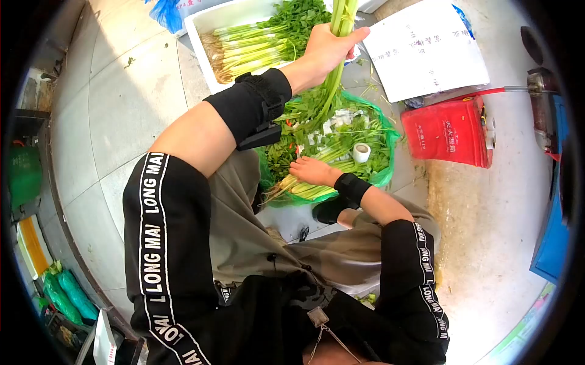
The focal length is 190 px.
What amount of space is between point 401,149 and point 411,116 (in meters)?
0.21

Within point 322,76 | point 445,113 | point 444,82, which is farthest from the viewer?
point 445,113

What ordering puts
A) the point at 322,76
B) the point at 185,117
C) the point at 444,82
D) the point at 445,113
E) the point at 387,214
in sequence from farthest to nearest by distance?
the point at 445,113, the point at 444,82, the point at 387,214, the point at 322,76, the point at 185,117

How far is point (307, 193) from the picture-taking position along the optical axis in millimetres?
651

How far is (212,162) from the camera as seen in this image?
0.18 m

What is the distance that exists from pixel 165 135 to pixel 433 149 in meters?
1.10

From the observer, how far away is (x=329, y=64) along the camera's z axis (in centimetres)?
21.1

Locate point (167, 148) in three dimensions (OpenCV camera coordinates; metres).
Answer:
(-0.115, -0.032, 0.145)

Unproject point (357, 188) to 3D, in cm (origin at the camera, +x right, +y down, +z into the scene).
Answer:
(16.4, 1.5, 43.7)

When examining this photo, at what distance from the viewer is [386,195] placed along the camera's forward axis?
1.266ft

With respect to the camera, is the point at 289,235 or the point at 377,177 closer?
the point at 377,177

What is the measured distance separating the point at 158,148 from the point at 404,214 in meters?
0.43

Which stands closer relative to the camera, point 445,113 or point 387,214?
point 387,214

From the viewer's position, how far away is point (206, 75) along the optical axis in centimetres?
48.2

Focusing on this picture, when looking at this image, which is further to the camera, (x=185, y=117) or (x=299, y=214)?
(x=299, y=214)

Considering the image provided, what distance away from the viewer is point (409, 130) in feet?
2.96

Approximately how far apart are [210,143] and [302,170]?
0.42 metres

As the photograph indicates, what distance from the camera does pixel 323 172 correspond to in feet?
1.73

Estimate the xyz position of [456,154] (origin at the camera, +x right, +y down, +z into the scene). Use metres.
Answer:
(0.806, -0.135, 0.626)

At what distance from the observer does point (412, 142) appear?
91.4 cm

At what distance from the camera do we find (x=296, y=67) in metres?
0.20

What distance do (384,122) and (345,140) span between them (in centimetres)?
22.5

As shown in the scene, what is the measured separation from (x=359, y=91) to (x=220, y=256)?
36.43 inches
